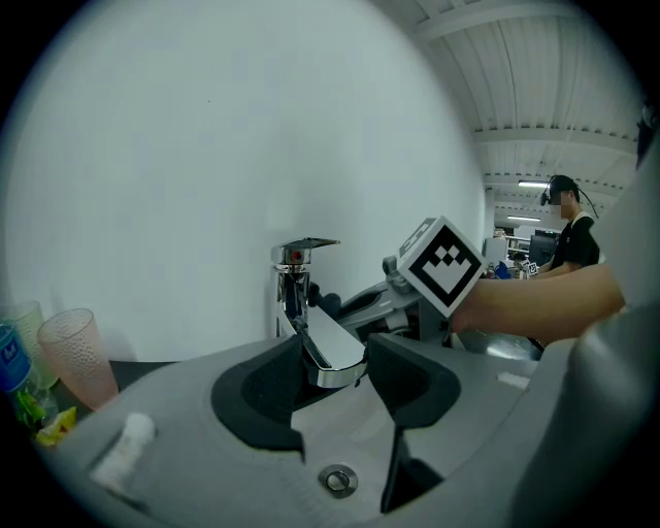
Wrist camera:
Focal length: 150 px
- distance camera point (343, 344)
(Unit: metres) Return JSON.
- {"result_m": 0.109}
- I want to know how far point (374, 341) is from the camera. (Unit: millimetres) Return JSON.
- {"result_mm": 80}
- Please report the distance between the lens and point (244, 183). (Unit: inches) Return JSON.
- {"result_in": 7.3}
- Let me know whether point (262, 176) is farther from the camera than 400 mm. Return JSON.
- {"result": false}
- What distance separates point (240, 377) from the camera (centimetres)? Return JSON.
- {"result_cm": 4.4}
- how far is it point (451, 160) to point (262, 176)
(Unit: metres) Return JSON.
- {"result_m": 1.121}
